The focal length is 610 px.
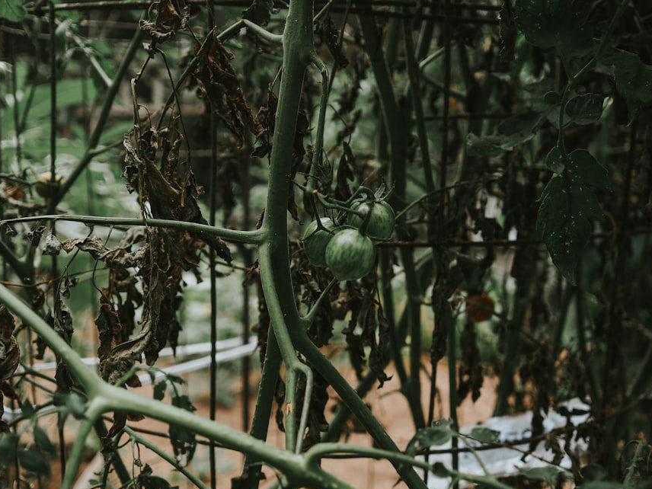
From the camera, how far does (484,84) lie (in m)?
1.27

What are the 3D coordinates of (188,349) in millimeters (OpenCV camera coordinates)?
(-664, 506, 2968)

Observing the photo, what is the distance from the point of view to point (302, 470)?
0.46 meters

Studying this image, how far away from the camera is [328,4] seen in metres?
0.79

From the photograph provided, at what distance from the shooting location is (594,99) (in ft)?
2.13

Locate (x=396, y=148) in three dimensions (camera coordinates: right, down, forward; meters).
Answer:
(0.13, -0.18, 1.15)

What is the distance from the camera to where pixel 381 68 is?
1.06 m

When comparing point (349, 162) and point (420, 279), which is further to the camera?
point (420, 279)

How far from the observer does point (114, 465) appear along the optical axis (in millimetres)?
886

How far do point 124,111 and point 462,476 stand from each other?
5.95m

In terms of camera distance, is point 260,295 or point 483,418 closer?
point 260,295

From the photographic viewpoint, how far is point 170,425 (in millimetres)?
509

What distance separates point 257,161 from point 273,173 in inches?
156

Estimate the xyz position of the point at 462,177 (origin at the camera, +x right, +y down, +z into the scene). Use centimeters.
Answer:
(27, -13, 121)

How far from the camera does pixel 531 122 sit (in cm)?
82

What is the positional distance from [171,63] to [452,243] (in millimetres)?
2613

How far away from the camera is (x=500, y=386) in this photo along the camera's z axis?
160cm

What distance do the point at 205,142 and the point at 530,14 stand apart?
713 mm

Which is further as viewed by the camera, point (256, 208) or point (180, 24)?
point (256, 208)

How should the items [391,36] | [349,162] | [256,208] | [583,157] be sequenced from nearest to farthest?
[583,157], [349,162], [391,36], [256,208]

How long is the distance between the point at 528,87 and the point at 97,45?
2.96 ft

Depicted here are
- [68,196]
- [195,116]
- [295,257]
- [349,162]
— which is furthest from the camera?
[195,116]

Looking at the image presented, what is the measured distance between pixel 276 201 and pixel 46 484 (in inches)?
78.8
